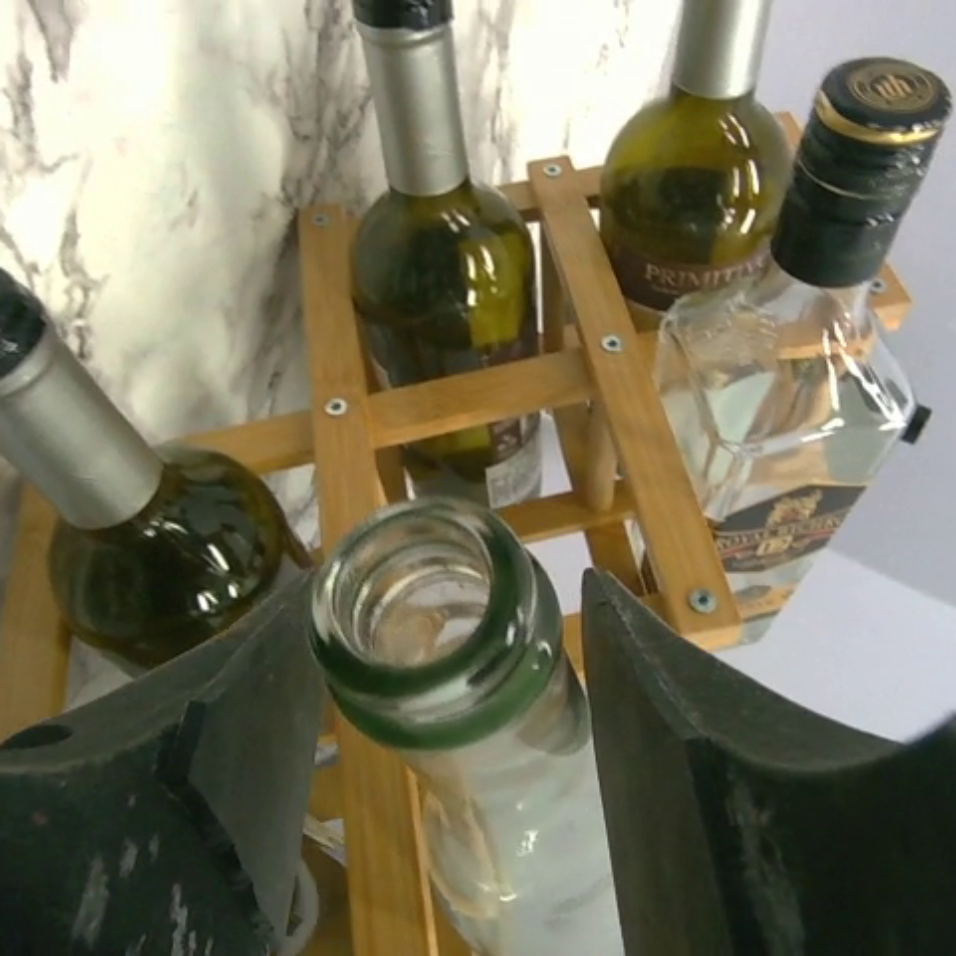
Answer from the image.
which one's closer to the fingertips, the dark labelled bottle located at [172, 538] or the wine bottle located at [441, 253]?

The dark labelled bottle

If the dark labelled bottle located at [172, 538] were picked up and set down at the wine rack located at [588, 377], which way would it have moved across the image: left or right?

Right

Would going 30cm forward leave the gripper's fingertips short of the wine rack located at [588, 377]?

No

